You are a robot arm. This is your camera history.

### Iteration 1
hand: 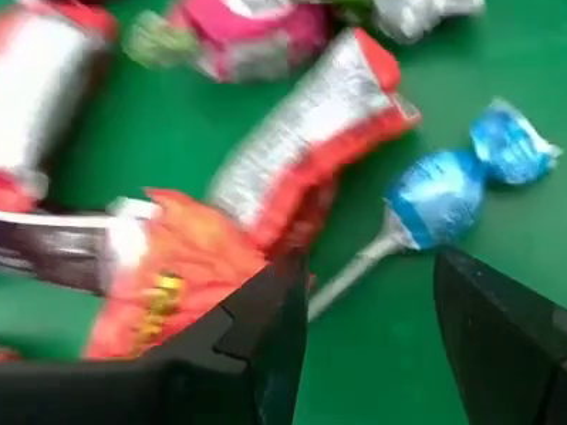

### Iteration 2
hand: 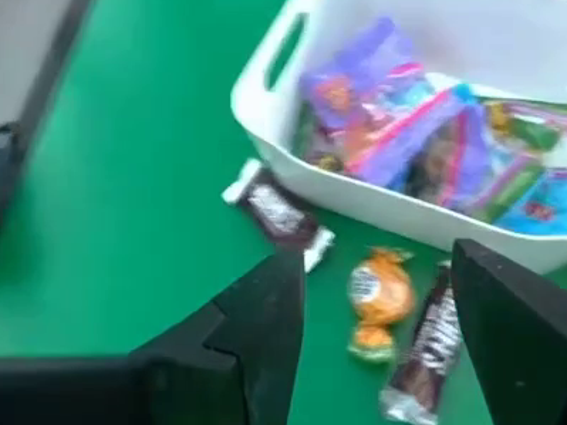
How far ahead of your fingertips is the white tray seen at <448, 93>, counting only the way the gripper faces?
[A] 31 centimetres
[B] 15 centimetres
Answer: [B]
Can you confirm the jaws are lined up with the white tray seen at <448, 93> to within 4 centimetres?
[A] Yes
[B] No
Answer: [B]

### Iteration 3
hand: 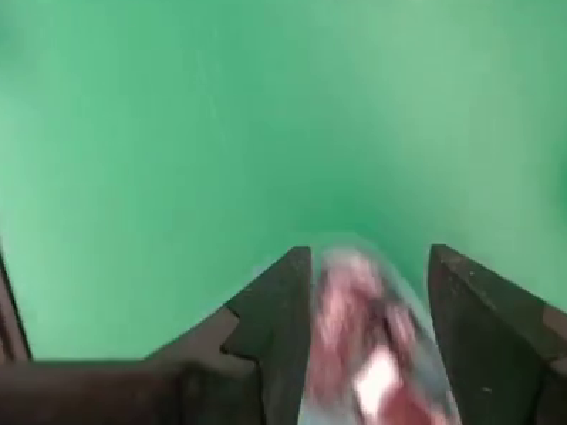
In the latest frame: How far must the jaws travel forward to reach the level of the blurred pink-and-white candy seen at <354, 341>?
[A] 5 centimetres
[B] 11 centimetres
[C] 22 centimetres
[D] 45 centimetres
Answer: [B]
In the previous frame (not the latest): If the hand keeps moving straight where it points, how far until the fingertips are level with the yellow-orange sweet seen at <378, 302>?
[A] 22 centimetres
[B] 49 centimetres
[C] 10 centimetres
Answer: [C]
